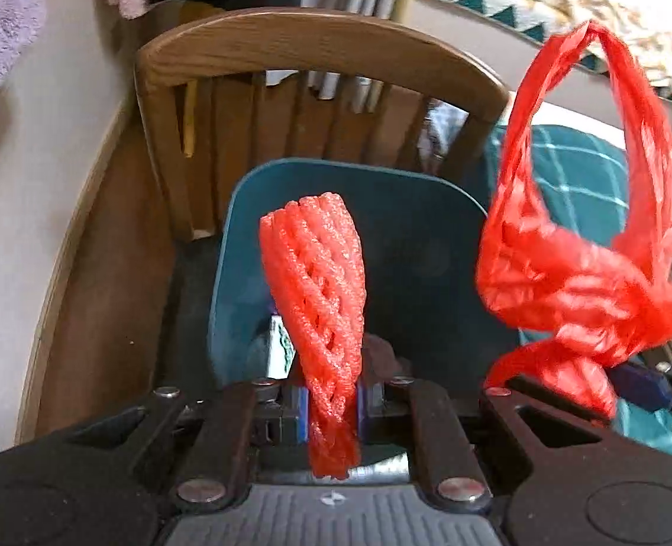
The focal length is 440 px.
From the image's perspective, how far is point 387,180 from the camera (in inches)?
14.53

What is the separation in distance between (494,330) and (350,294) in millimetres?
246

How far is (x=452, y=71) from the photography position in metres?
0.45

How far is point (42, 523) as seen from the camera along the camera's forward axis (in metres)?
0.04

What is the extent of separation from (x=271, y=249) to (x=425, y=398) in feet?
0.18

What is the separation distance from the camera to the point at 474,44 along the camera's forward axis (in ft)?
4.33

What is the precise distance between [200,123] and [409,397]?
123.3 cm

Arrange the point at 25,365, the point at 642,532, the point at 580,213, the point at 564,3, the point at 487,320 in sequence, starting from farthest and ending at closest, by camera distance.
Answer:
the point at 564,3 → the point at 25,365 → the point at 580,213 → the point at 487,320 → the point at 642,532

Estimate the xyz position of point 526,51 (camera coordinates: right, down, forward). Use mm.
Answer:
(683, -779, 1327)

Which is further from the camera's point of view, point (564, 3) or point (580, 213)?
point (564, 3)

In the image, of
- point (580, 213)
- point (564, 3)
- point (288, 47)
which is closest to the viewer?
point (288, 47)

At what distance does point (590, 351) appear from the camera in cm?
13.1

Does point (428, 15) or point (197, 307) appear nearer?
point (197, 307)

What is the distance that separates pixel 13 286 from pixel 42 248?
148 millimetres

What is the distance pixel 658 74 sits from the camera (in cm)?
128.9

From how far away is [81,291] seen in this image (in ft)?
3.18

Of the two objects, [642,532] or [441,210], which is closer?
[642,532]

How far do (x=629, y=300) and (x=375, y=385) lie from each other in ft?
0.30

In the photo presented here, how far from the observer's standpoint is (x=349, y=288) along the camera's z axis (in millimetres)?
115

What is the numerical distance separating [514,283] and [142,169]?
1.23 meters

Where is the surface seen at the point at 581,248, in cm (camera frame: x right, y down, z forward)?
(7.7, -0.7, 12.3)

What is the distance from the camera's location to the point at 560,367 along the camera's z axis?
136 millimetres

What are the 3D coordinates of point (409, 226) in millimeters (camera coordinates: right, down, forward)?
(69, -43, 411)
